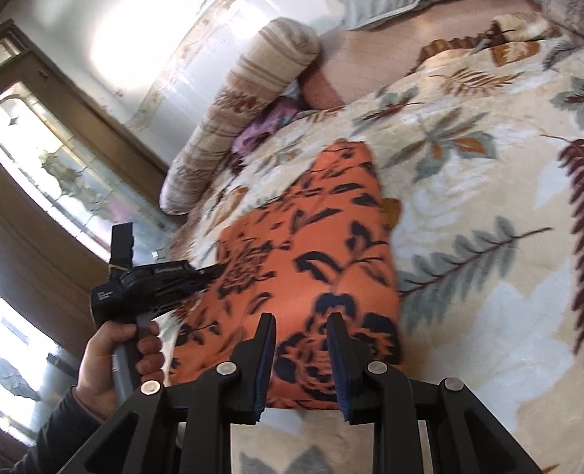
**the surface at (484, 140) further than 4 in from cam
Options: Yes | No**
Yes

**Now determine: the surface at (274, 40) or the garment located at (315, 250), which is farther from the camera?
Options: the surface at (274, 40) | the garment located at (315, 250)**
the surface at (274, 40)

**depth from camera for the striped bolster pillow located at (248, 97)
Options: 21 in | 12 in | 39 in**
21 in

